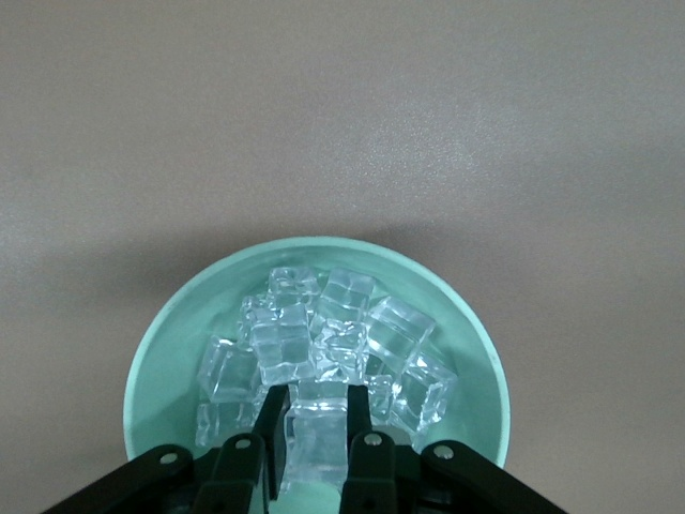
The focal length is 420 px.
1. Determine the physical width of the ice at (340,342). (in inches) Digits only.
0.9
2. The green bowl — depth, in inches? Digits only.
6.1
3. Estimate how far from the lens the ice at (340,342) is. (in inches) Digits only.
7.0
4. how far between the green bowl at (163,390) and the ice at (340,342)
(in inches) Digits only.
2.8
